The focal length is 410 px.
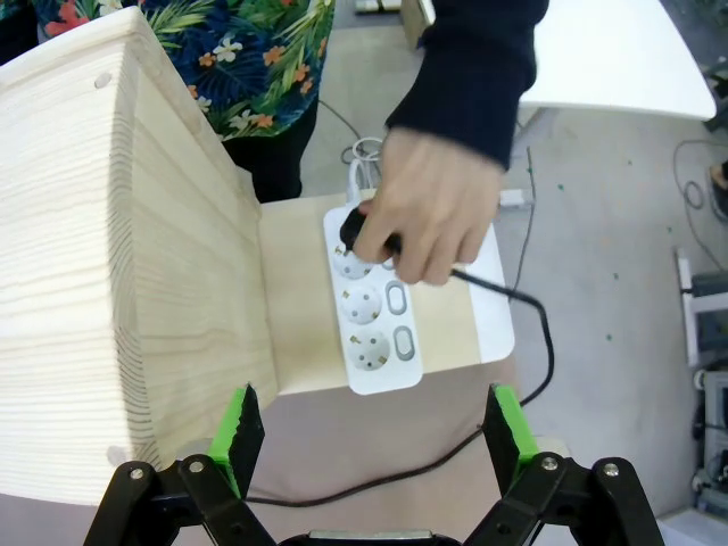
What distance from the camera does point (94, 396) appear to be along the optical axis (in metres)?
0.114

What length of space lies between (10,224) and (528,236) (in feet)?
4.959

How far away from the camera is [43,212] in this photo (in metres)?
0.121

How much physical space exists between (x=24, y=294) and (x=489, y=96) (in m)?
0.263

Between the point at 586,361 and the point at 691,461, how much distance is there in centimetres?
83.8

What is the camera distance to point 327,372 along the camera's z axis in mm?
404

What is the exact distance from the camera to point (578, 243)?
1431 mm

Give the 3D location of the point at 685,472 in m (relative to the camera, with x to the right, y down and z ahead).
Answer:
(1.453, 0.862, 1.311)

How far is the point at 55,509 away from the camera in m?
0.406

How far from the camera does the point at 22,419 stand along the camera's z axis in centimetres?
11.1

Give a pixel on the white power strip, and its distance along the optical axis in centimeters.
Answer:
[370,307], 37.3 centimeters

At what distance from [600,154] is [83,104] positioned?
1.816 meters

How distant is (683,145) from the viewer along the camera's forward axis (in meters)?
1.539

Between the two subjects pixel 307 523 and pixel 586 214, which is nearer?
pixel 307 523

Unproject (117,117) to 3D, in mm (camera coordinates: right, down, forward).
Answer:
(-95, -63, 130)

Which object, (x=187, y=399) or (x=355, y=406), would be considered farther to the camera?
(x=355, y=406)

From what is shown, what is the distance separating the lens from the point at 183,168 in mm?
202

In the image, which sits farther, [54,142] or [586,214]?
[586,214]
